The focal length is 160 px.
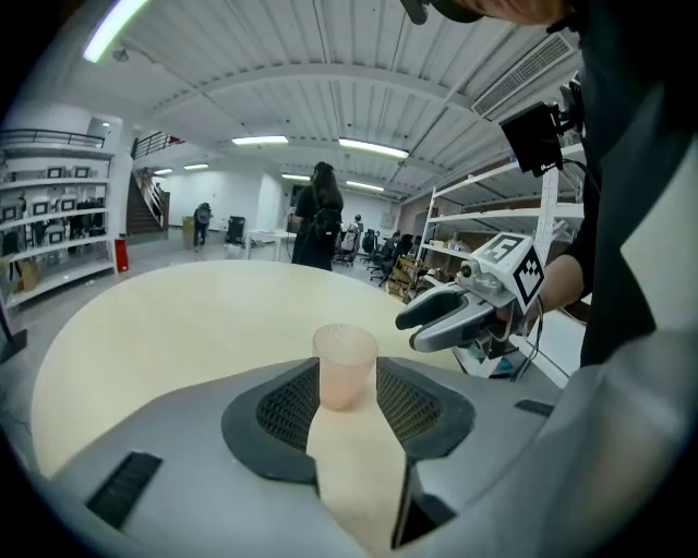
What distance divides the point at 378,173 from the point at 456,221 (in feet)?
12.027

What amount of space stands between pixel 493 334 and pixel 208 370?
16.66 inches

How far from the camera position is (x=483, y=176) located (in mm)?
1252

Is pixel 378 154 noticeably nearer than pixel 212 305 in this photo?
No

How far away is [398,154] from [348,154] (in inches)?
66.46

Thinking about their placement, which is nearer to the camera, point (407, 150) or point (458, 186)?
point (458, 186)

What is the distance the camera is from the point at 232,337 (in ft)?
0.947

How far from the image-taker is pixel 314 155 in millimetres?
3834

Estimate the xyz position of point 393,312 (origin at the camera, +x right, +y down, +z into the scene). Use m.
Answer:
(0.148, 0.119, 0.549)

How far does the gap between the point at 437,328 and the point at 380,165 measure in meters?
4.887

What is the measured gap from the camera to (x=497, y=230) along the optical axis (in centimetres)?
162.4

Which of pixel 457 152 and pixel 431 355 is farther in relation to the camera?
pixel 457 152

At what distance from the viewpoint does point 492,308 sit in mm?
149

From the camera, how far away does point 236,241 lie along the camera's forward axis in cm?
448.5

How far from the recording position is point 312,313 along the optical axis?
45.8 centimetres

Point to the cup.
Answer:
(346, 365)

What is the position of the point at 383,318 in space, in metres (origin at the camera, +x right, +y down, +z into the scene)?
(0.103, 0.129, 0.500)

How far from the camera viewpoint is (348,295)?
62.0 cm
